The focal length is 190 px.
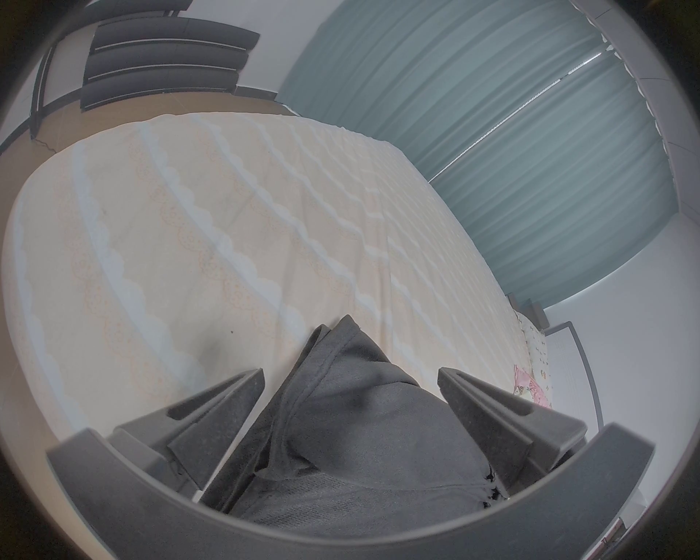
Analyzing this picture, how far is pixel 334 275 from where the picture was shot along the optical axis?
0.635 feet

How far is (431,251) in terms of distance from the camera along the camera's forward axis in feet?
1.384

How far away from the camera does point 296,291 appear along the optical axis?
156mm

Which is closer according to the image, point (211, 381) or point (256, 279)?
point (211, 381)

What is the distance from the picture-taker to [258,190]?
182 millimetres

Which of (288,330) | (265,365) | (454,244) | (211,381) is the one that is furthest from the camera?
(454,244)

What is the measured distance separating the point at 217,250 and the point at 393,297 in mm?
202

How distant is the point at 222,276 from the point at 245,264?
0.022 m

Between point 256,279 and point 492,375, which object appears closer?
point 256,279

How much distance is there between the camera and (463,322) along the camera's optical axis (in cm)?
36.5

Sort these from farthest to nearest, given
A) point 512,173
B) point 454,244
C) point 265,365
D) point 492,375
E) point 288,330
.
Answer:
1. point 512,173
2. point 454,244
3. point 492,375
4. point 288,330
5. point 265,365

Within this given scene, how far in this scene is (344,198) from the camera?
0.286m

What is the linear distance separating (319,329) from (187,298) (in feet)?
0.324

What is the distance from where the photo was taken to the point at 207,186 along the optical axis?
14.1 centimetres

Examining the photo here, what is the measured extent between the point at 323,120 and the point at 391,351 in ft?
6.620

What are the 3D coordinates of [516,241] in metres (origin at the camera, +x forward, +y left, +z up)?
(1.245, -1.389, 0.317)

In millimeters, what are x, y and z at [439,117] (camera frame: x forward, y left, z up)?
(1039, -664, 1189)

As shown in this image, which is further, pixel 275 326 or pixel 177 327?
pixel 275 326

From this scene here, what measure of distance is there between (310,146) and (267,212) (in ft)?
0.721

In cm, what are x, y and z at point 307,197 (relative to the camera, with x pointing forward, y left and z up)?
(23.1, 5.4, 10.7)

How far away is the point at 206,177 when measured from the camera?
0.143 m

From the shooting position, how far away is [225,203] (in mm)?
148

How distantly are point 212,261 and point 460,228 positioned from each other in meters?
1.169
